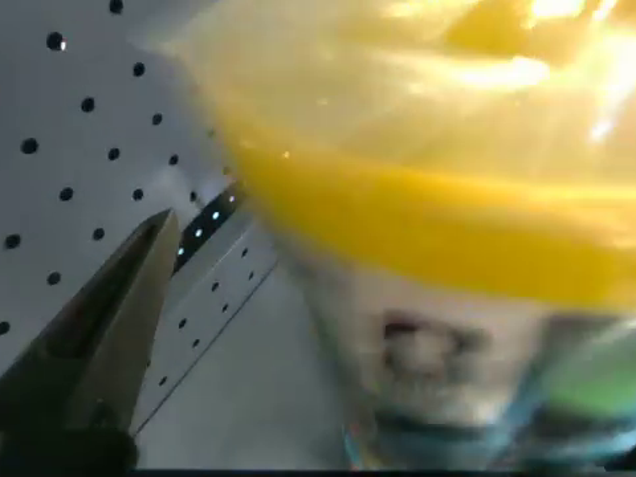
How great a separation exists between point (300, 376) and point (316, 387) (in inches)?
0.42

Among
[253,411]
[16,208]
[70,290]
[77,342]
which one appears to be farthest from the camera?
[253,411]

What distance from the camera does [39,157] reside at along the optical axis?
0.504 ft

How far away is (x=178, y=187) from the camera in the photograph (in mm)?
216

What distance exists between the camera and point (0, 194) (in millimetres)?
147

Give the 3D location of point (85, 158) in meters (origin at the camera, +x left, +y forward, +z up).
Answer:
(0.090, 0.169, 0.031)

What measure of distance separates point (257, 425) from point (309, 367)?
4.1 centimetres

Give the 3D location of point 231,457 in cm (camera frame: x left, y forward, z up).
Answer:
(4.3, 21.5, -11.0)

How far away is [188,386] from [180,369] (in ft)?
0.034

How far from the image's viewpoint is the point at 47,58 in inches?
5.68

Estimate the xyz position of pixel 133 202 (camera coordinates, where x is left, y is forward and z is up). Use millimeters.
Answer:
(84, 196, 16)

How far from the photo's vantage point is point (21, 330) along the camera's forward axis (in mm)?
171

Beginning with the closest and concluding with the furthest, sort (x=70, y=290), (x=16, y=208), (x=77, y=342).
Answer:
(x=77, y=342)
(x=16, y=208)
(x=70, y=290)

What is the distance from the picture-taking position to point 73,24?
0.147 m

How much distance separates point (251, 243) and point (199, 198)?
0.047 metres

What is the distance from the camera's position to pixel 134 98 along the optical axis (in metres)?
0.177

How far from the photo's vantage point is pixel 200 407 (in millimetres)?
232

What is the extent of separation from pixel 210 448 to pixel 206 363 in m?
0.046

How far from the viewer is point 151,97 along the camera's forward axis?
0.184 m

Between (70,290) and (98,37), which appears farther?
(70,290)

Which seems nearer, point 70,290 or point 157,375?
point 70,290

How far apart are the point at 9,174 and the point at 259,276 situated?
15.2 centimetres

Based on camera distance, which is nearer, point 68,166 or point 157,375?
point 68,166
